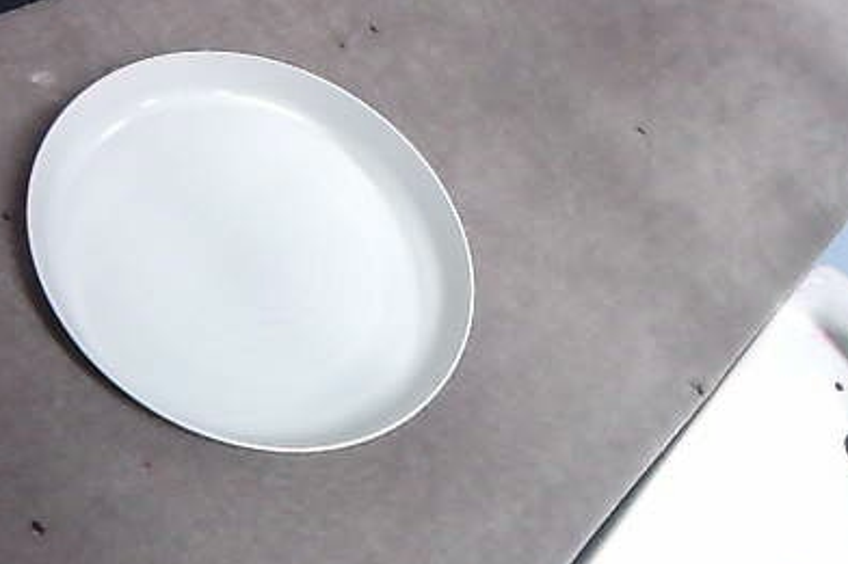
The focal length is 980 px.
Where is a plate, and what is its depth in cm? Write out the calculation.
Pixel: (249, 251)
Edges: (41, 147), (459, 356)
Apparent size = sqrt((459 - 41)**2 + (356 - 147)**2) = 467 px
Physical size ~ 18.9 cm
Depth = focal length * physical size / apparent size = 980 * 18.9 / 467 = 39.7 cm
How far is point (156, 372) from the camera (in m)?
0.38
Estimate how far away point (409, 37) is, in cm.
51.7
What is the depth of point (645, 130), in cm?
57.3
